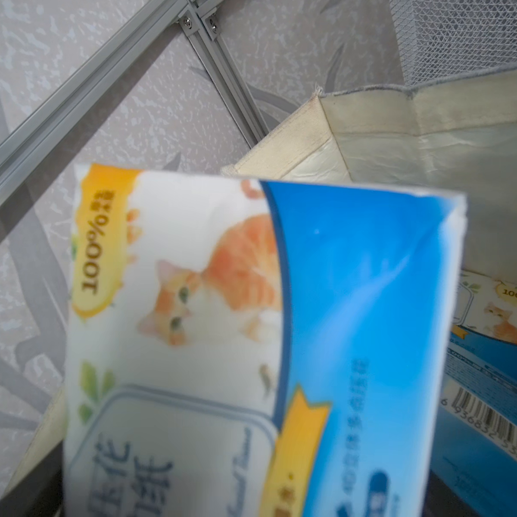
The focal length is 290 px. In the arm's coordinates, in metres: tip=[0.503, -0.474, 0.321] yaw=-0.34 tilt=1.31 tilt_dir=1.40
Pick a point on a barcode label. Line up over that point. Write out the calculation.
Barcode label: at (502, 438)
Spot straight below the gripper: (235, 420)
Gap right in the image ~ 0.080 m
Gap up in the image ~ 0.008 m (measured parallel to the ground, though from here the point appears below the landing spot)
Image right, in the arm's axes = (cos(yaw), sin(yaw)) = (cos(-0.34), sin(-0.34)) = (0.943, -0.333)
Image up, in the arm's axes = (-sin(yaw), cos(yaw)) = (0.333, 0.943)
Move = gap right * image right + gap up * image up = 0.080 * (0.943, -0.333) + 0.008 * (0.333, 0.943) = (0.078, -0.019) m
New position = tip + move = (0.503, -0.474) + (0.078, -0.019) = (0.581, -0.493) m
Length of the move = sqrt(0.078**2 + (-0.019)**2) = 0.080 m
Lined up before the move (within 0.02 m)? 0.080 >= 0.02, so no
